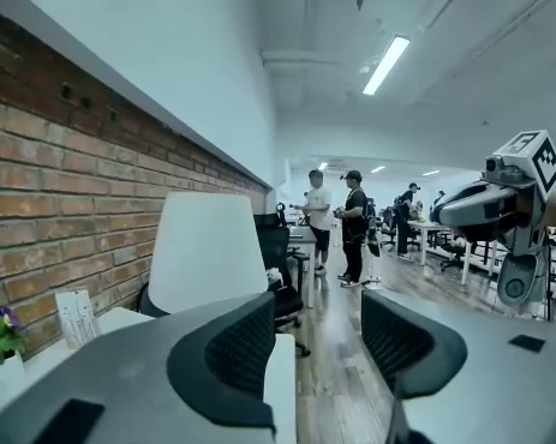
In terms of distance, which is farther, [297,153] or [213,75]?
[297,153]

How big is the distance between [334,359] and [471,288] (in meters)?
2.209

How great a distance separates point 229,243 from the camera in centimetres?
28.6

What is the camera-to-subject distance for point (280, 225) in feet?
5.955

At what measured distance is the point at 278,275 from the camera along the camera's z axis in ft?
4.847

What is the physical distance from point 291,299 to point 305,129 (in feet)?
9.814

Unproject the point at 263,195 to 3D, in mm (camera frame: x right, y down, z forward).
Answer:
(-256, -468, 3161)

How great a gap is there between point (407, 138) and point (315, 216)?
2466 millimetres

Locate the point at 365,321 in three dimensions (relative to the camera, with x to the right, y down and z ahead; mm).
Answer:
(42, 52, 80)

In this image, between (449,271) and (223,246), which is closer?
(223,246)

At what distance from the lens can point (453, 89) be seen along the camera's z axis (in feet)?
5.566

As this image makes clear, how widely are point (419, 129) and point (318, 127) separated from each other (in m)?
2.110

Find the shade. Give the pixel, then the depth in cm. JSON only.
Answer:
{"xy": [205, 252], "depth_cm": 26.2}

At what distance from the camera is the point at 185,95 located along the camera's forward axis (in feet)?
2.057

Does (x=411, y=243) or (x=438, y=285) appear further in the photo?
(x=411, y=243)

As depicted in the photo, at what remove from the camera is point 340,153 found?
10.051ft

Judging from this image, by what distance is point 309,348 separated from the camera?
1250mm

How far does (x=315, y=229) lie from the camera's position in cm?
286.6
